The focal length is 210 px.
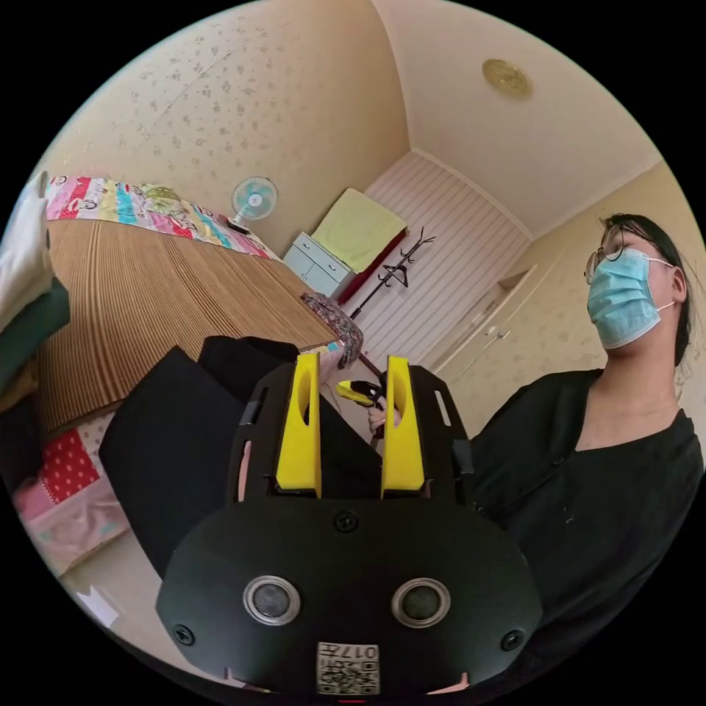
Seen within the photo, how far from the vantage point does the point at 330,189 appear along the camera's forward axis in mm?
2630

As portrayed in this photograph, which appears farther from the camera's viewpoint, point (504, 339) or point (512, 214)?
point (512, 214)

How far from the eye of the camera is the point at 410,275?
11.164 ft

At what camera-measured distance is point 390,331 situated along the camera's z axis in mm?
3725

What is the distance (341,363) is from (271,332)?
2.602 ft

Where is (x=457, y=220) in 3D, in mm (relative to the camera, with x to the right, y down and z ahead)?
(1799, -2532, 2982)

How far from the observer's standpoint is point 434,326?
3.564 metres

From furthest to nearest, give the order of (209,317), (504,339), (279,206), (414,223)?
(414,223), (279,206), (504,339), (209,317)

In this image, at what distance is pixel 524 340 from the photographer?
47.93 inches

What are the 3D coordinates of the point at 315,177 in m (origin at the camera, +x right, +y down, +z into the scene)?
(-0.597, -2.618, 2.242)

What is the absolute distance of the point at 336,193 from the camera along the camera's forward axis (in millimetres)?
2797

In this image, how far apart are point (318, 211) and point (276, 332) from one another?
3.073m

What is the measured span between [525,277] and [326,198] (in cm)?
317.6

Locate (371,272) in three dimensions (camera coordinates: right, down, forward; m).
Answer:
(0.237, -1.551, 3.457)

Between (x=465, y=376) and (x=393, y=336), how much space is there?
2.137 metres

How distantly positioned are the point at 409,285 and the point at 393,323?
728 millimetres

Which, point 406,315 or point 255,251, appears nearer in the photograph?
point 255,251

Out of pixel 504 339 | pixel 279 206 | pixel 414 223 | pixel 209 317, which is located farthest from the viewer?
pixel 414 223

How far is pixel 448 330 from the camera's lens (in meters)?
3.537

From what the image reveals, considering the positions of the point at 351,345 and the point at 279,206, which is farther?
the point at 279,206

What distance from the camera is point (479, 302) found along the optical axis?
329.3cm

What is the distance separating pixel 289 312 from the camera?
1.196 metres

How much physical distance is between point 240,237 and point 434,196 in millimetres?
3403
